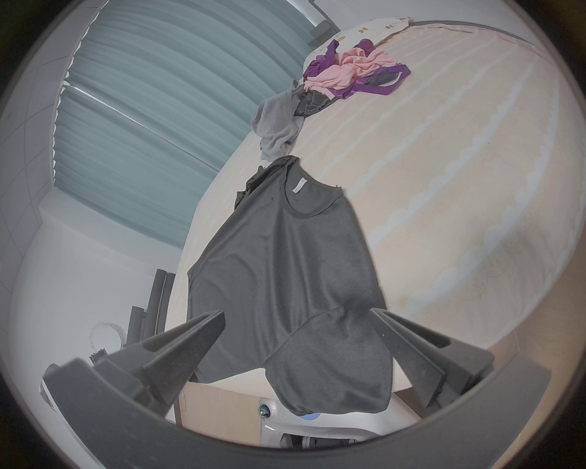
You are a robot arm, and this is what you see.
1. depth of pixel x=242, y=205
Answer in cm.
The distance from the camera to pixel x=242, y=205 is 40.4 centimeters.
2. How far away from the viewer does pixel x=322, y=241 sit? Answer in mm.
The z-distance from the camera to pixel x=322, y=241 is 204 millimeters.
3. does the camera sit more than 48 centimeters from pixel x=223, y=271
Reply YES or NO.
NO.
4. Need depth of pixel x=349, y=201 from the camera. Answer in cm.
The distance between the lens and pixel x=349, y=201 is 20.2 centimeters.
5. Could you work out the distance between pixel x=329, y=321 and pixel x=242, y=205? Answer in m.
As the crow flies, pixel x=329, y=321 to pixel x=242, y=205 is 0.348 meters.
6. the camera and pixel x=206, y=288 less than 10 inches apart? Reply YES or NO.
NO.
